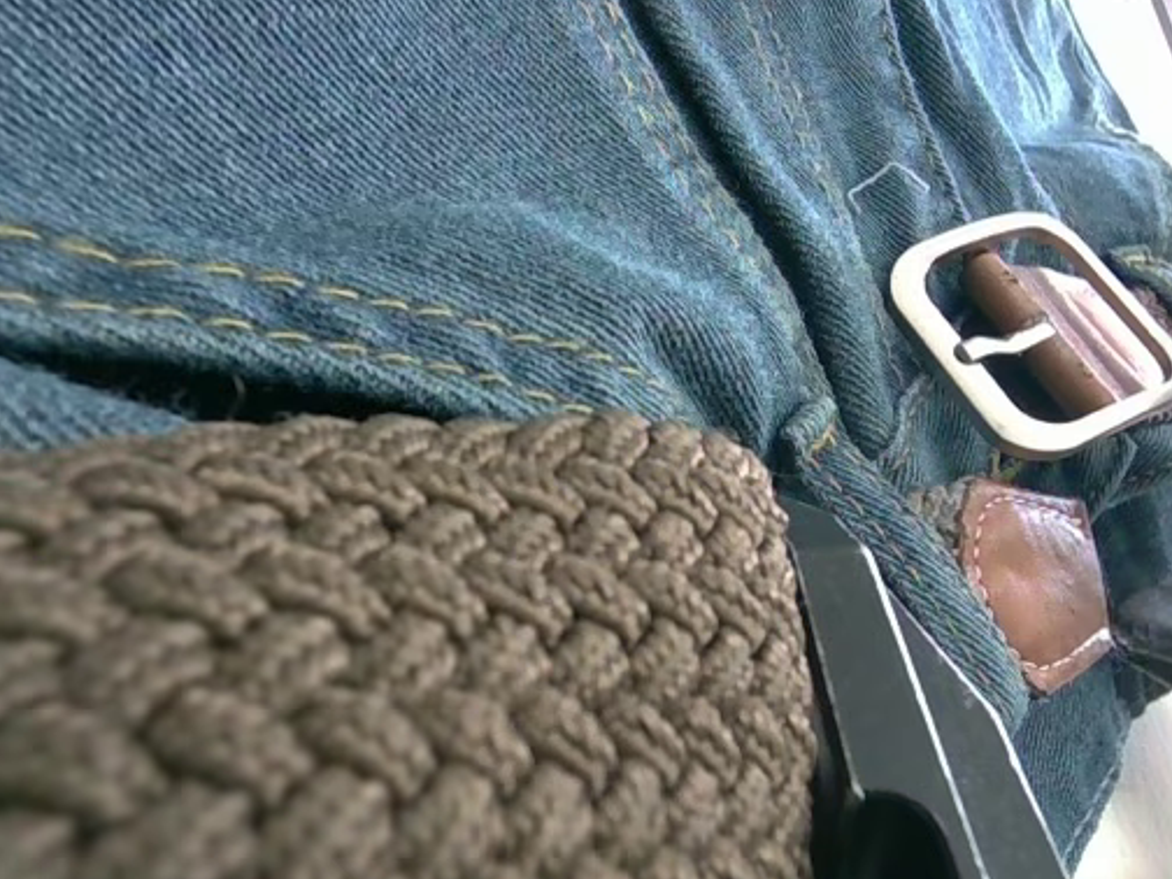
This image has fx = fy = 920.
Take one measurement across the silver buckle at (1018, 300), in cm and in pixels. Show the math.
Actual size ~ 4.3 cm
Endpoints: (962, 226), (1115, 430)
Size in pixels = sqrt((1115 - 962)**2 + (430 - 226)**2) = 255 px
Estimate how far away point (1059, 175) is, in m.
0.208
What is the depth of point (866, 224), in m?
0.149
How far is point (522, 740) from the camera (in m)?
0.050
